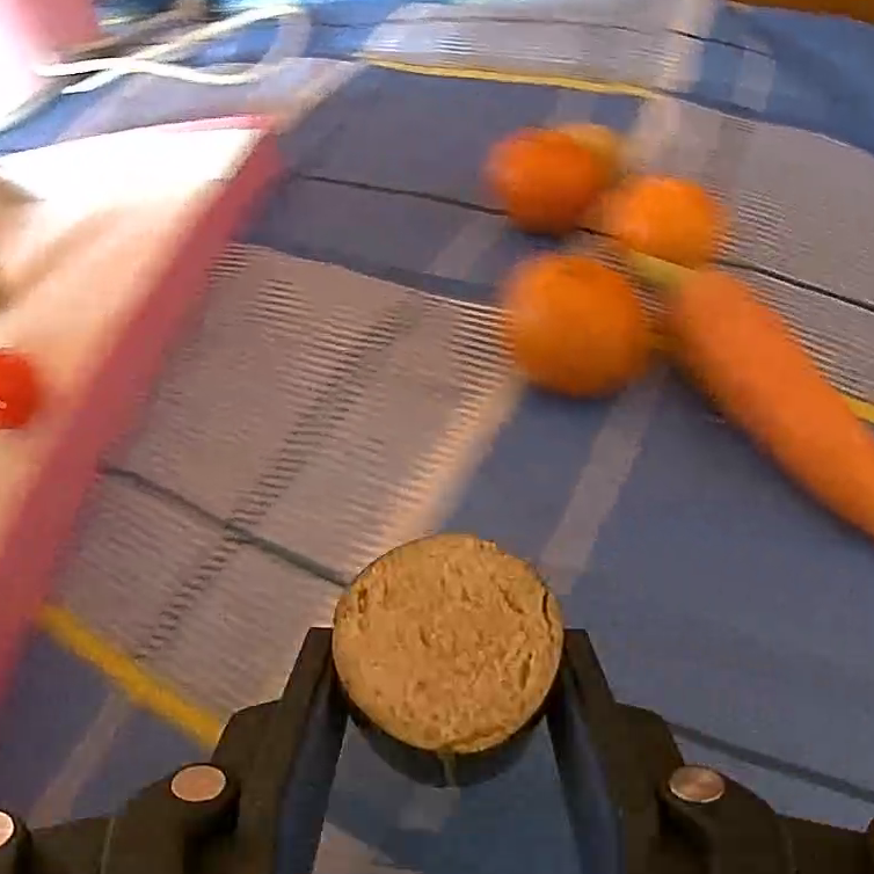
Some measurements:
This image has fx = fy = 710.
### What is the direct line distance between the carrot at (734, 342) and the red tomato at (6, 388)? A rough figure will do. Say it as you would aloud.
Nine inches.

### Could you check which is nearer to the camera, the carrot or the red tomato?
The carrot.

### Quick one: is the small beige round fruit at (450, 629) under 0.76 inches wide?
No.

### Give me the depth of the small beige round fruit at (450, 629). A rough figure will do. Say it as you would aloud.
Four inches.

